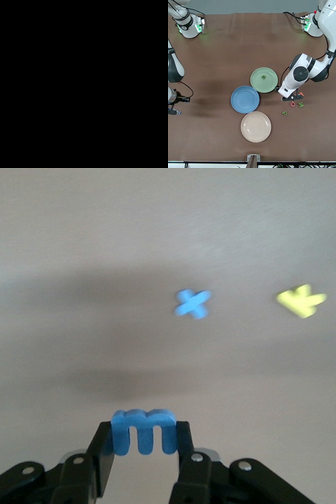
Camera distance of the blue letter at x=143, y=432? (Unit: inches)

5.7

Which is closer to the camera if you compare the spot at pixel x=322, y=309 and the spot at pixel x=118, y=472?

spot at pixel x=322, y=309

How far back from the lens is the spot at pixel x=120, y=334? (Unit: inches)

9.9

Find the difference in distance from the camera, the spot at pixel x=268, y=356 versus the spot at pixel x=192, y=476. (Unit: inches)

6.1

Say the depth of the spot at pixel x=116, y=294. (Unit: inches)

9.5

Tell me the distance between the blue letter at x=143, y=432 and the spot at pixel x=118, y=472. (Unit: inches)

7.0

What is the depth value of the spot at pixel x=313, y=420? (Unit: inches)

10.8

